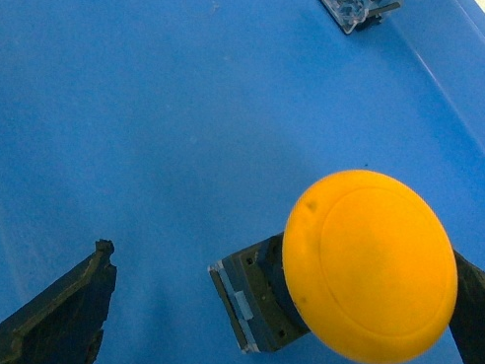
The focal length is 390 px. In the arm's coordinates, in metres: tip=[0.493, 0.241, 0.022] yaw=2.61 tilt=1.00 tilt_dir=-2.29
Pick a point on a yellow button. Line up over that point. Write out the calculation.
Yellow button: at (369, 267)
Spot straight below the gripper: (274, 262)
Gap right in the picture ~ 0.008 m
Gap up in the picture ~ -0.007 m
Picture right, in the arm's axes = (cos(yaw), sin(yaw)) = (cos(2.61), sin(2.61)) = (-0.862, 0.507)
Picture up, in the arm's axes = (-sin(yaw), cos(yaw)) = (-0.507, -0.862)
Move = gap right * picture right + gap up * picture up = 0.008 * (-0.862, 0.507) + (-0.007) * (-0.507, -0.862) = (-0.003, 0.010) m
New position = tip + move = (0.493, 0.241) + (-0.003, 0.010) = (0.490, 0.251) m
Length of the move = sqrt((-0.003)**2 + 0.010**2) = 0.010 m
Lined up to begin with (within 0.02 m)? 0.010 < 0.02, so yes
